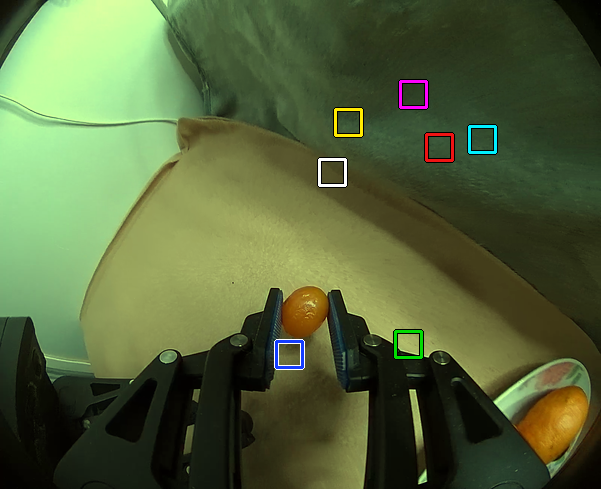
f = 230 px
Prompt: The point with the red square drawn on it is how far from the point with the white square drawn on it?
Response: Looks like 117 mm.

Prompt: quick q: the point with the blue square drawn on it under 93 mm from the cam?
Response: no

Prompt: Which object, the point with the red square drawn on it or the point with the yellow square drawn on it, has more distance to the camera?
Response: The point with the yellow square drawn on it is further.

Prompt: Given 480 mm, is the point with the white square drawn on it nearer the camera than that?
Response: yes

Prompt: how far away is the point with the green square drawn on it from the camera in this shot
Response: About 134 mm from the camera.

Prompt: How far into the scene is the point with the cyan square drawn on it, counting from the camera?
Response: Depth: 70 mm.

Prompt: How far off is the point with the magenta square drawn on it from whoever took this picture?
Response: The depth is 81 mm.

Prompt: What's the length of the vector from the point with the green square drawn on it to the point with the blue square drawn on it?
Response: I get 86 mm.

